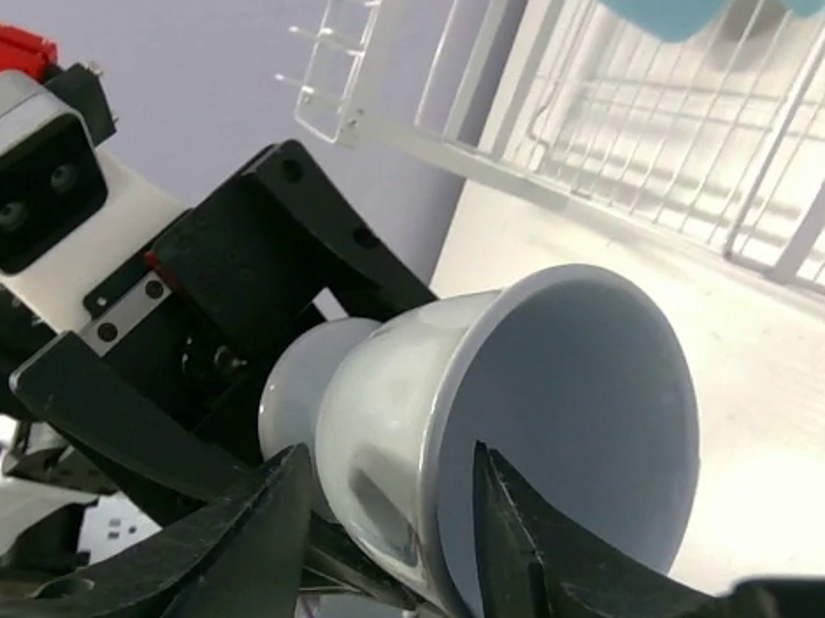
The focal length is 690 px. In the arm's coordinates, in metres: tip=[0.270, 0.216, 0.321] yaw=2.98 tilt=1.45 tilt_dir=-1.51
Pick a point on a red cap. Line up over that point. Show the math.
Red cap: at (9, 51)
Spot straight below the gripper: (636, 502)
Gap right in the image ≈ -0.037 m
Gap up in the image ≈ 0.110 m
Image right, in the arm's axes = (cos(yaw), sin(yaw)) = (cos(2.98), sin(2.98)) = (-0.987, 0.161)
Image up, in the arm's axes = (-sin(yaw), cos(yaw)) = (-0.161, -0.987)
Move = gap right * image right + gap up * image up = -0.037 * (-0.987, 0.161) + 0.110 * (-0.161, -0.987) = (0.019, -0.115) m
Goal = tip + move = (0.270, 0.216) + (0.019, -0.115) = (0.289, 0.101) m
Distance to move = sqrt(0.019^2 + (-0.115)^2) = 0.117 m
Already lined up (within 0.02 m)? 0.117 >= 0.02, so no
